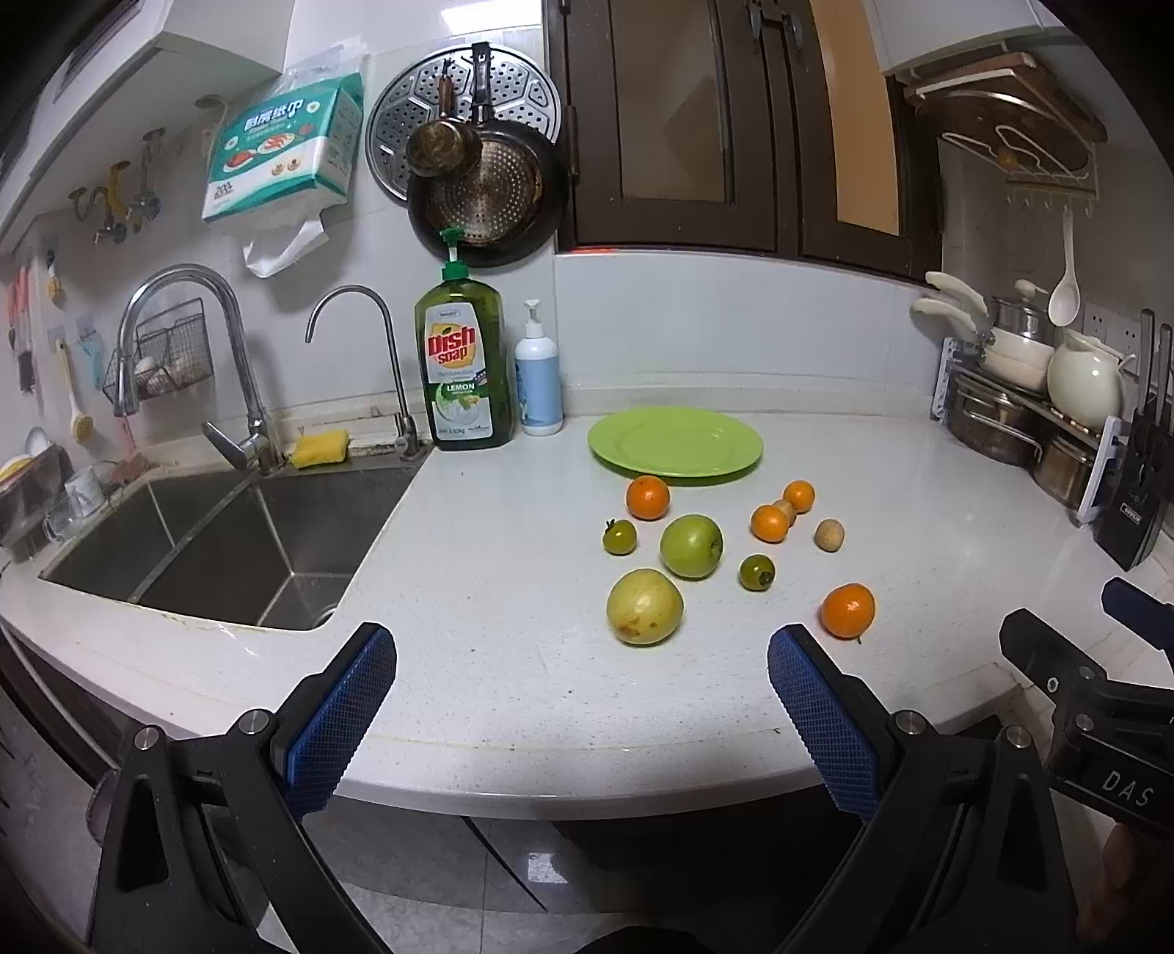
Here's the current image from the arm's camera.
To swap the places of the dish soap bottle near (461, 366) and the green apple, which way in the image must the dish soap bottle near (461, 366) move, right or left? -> right
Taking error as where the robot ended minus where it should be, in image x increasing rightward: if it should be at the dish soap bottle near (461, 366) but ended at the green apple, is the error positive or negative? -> positive
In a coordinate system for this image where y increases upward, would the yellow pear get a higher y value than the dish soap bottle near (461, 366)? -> no
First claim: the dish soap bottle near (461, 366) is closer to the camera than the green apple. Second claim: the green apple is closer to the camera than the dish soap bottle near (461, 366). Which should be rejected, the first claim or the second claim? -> the first claim
